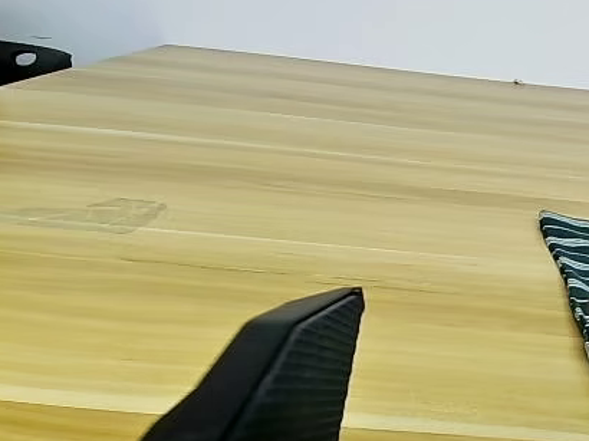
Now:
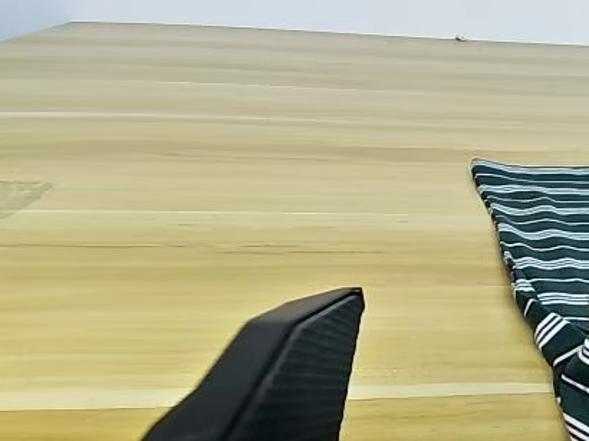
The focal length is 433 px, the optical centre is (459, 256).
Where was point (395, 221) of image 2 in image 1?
[468, 264]
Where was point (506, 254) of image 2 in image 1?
[577, 310]
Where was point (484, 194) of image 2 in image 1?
[552, 246]
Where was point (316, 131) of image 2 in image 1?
[394, 170]
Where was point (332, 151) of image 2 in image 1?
[409, 191]
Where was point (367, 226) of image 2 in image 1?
[442, 266]
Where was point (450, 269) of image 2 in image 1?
[520, 316]
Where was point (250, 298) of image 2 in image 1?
hidden
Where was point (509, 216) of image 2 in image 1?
[577, 270]
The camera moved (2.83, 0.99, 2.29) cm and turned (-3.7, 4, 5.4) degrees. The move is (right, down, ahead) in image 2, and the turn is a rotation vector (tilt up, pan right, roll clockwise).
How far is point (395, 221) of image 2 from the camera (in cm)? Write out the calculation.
In image 1: (468, 264)
Lens distortion: small
Corrected for the turn = (468, 264) rotated by (3.7, -4, -5.4) degrees = (437, 237)
Shift in x = 437 - 395 = 42 px
Pixels from centre = 437 - 459 = -22 px
Depth = (focal length * move right - pixels from centre * move ahead) / shift = (433 * 2.83 - (-22) * 2.29) / 42 = (1225.39 - (-50.38)) / 42 = 1275.77 / 42 = 30.4 cm
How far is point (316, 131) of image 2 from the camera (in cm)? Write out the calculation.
In image 1: (394, 170)
Lens distortion: small
Corrected for the turn = (394, 170) rotated by (3.7, -4, -5.4) degrees = (352, 147)
Shift in x = 352 - 316 = 36 px
Pixels from centre = 352 - 459 = -107 px
Depth = (focal length * move right - pixels from centre * move ahead) / shift = (433 * 2.83 - (-107) * 2.29) / 36 = (1225.39 - (-245.03)) / 36 = 1470.42 / 36 = 40.8 cm
